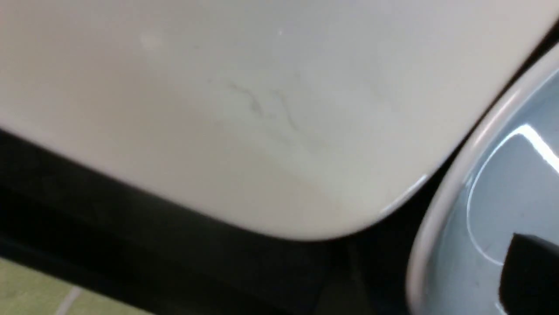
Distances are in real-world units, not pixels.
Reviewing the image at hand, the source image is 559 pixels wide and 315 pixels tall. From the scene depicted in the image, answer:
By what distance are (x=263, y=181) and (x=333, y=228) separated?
0.074 ft

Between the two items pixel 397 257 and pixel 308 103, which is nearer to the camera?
pixel 308 103

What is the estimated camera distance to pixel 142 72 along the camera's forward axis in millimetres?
96

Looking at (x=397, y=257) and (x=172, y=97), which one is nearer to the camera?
(x=172, y=97)

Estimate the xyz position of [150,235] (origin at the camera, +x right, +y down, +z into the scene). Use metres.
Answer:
(-0.044, 0.022, 0.127)

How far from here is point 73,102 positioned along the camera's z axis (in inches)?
3.59

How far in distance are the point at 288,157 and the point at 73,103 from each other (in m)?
0.053

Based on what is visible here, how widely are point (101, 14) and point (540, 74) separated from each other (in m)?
0.108

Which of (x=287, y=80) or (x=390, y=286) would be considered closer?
(x=287, y=80)

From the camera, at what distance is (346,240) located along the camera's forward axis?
0.141 m

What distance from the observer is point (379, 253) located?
0.145 m

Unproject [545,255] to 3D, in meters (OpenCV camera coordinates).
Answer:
(0.062, 0.022, 0.096)

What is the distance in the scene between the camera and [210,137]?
0.102m

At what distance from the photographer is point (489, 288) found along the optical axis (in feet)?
0.497

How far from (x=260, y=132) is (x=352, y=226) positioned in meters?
0.035

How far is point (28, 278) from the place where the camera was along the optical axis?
0.128 metres

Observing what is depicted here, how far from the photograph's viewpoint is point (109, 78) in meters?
0.094

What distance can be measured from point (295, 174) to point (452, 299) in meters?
0.081

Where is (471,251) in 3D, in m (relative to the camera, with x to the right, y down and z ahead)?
(0.068, 0.032, 0.147)

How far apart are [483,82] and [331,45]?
0.041m

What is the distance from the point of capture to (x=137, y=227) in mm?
125
